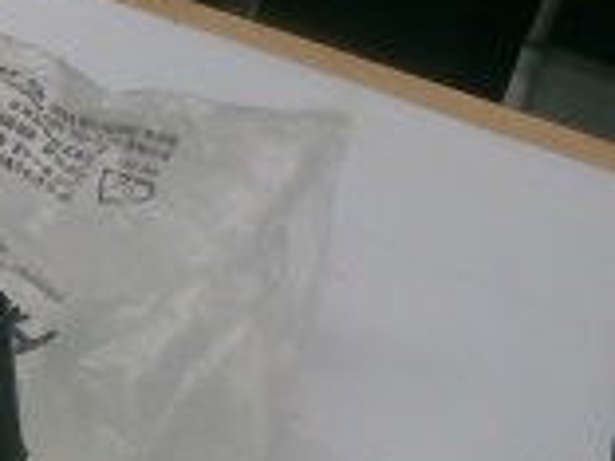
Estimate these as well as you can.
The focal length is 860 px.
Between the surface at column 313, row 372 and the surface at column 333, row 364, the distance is 0.8 cm.
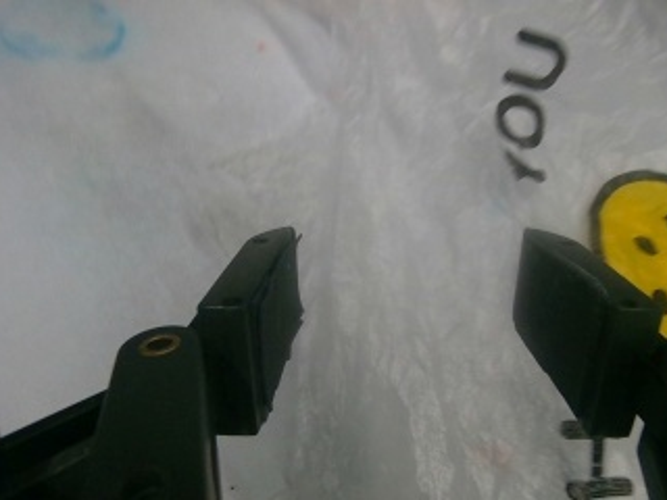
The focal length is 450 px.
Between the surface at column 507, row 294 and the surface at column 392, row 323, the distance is 5.3 cm.
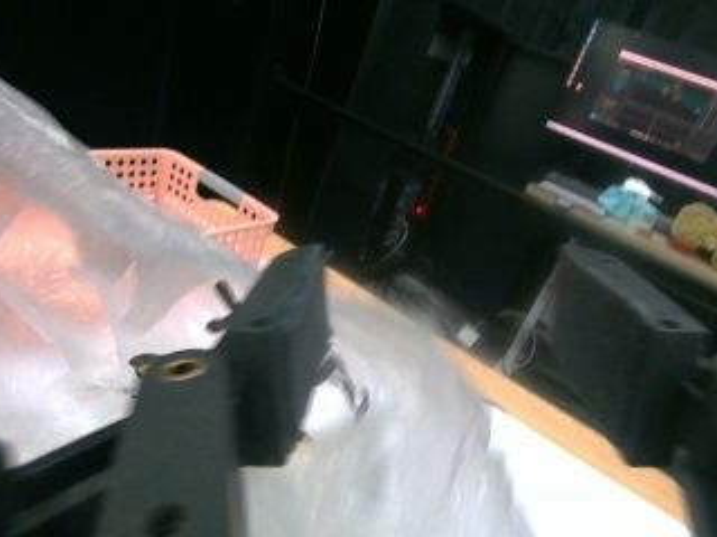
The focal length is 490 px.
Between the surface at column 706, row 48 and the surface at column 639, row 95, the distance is 47.6 cm.
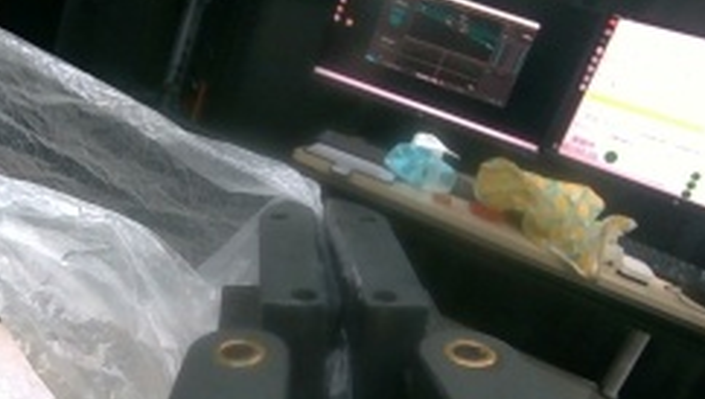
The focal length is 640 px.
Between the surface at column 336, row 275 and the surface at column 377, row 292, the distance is 1.3 cm.
